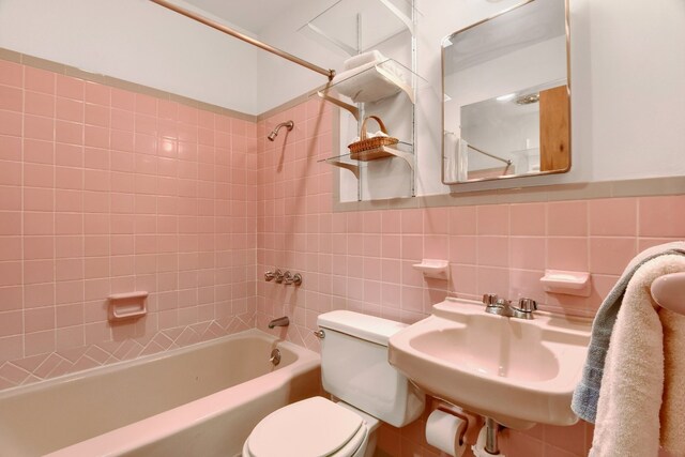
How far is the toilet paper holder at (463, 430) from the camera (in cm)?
107.1
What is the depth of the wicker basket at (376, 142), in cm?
139.6
